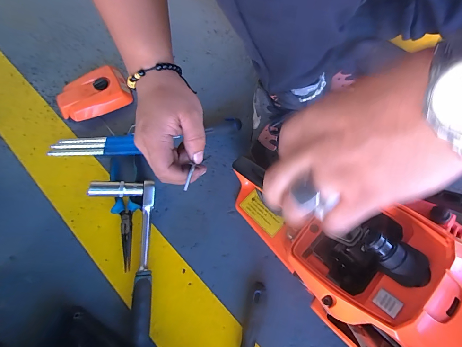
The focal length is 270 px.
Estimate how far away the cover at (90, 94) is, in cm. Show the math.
Endpoints: (59, 109), (125, 80)
Physical size ≈ 14.4 cm
Apparent size = sqrt((125 - 59)^2 + (109 - 80)^2) = 72 px
Distance from the camera = focal length * physical size / apparent size = 270 * 14.4 / 72 = 54.0 cm
